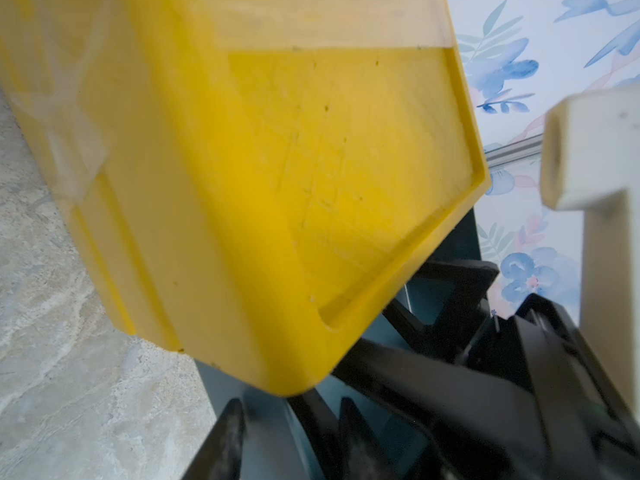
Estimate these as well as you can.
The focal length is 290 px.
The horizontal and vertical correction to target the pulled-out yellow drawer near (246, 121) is 0.9 centimetres left and 8.2 centimetres up.
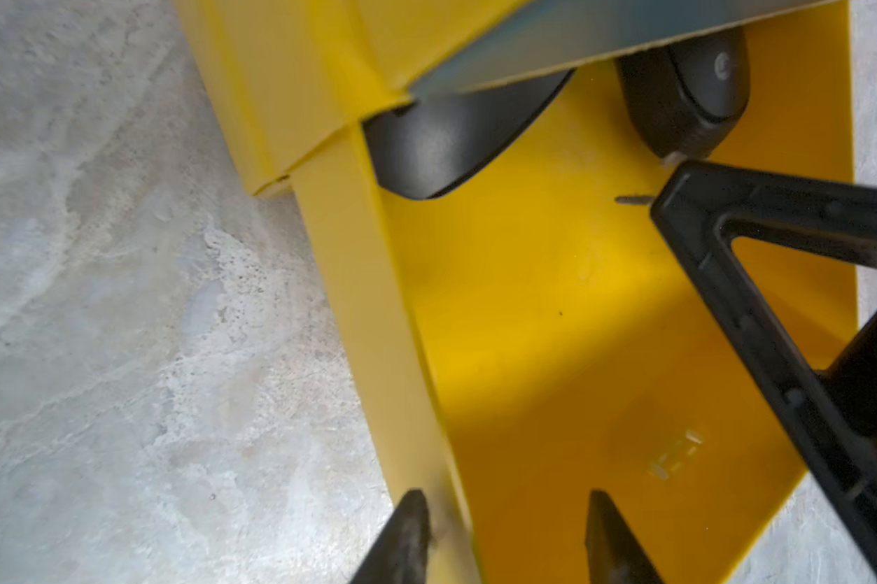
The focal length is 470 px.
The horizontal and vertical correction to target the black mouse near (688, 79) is 6.8 centimetres right and 5.9 centimetres up.
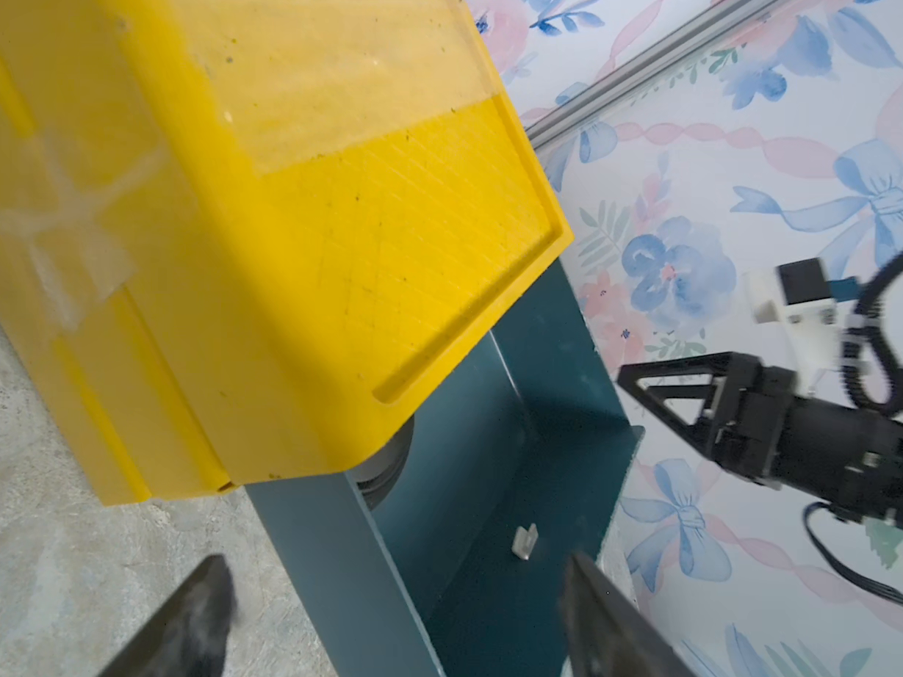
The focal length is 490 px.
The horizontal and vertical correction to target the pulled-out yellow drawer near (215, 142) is 4.5 centimetres left and 6.4 centimetres up.
